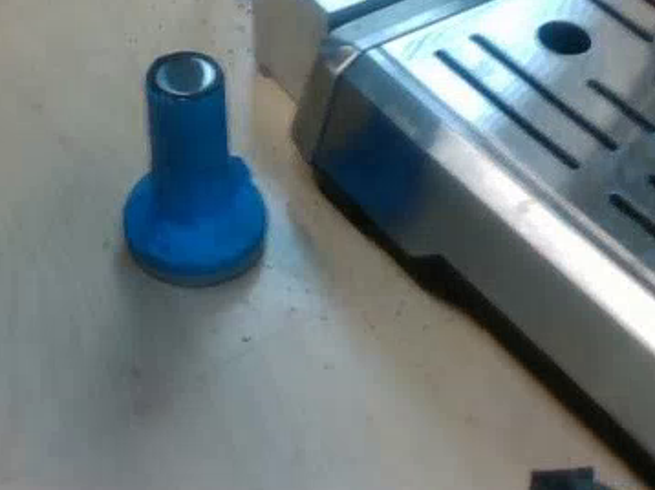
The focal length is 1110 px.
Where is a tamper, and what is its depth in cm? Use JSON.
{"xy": [194, 192], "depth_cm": 36.1}
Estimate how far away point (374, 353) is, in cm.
36.0
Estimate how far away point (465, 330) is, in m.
0.366
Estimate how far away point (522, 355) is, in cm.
35.8
